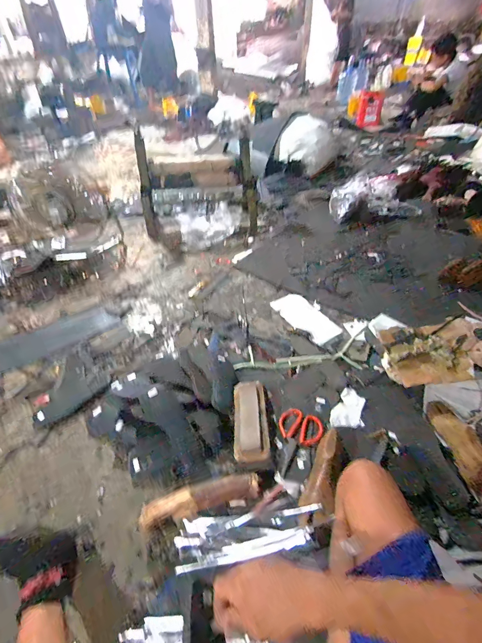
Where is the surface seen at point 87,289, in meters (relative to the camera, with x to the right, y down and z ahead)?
(-0.703, -0.148, 1.461)

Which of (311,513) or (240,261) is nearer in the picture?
(311,513)

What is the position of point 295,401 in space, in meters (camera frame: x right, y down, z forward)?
(0.162, 0.237, 0.949)

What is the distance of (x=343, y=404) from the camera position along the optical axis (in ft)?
3.076

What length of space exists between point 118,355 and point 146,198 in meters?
1.019

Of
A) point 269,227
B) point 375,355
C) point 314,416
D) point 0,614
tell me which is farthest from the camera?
point 269,227

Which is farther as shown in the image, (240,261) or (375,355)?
(240,261)

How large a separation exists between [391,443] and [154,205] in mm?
1765

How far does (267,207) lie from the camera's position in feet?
6.457

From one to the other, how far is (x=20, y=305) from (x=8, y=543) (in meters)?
0.983

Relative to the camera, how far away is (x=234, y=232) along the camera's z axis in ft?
5.762

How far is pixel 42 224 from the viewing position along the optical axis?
1.664 metres

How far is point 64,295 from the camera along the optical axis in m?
1.428

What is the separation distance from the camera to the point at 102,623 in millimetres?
594

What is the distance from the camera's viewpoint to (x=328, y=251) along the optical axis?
1.536 m

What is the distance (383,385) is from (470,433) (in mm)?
243

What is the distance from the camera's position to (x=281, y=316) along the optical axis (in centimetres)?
126.7

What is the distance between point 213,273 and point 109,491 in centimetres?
96.7

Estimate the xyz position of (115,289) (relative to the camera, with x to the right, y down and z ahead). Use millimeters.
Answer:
(-562, -143, 1427)

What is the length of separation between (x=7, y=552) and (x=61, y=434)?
294 mm

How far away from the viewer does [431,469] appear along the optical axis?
30.27 inches

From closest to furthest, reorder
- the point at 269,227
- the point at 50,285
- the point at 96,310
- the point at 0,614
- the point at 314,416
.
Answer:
the point at 0,614
the point at 314,416
the point at 96,310
the point at 50,285
the point at 269,227

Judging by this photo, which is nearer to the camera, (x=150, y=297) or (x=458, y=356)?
(x=458, y=356)
